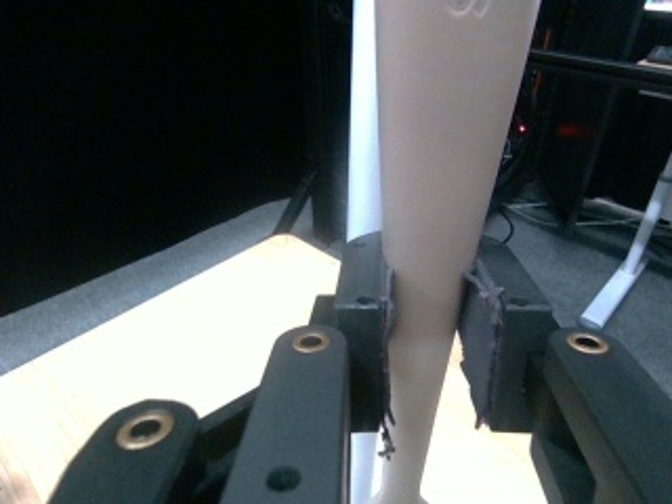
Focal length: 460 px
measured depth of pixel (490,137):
0.07 metres
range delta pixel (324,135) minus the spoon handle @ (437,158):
1.35 metres
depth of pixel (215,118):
1.48 metres
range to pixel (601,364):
0.06 metres
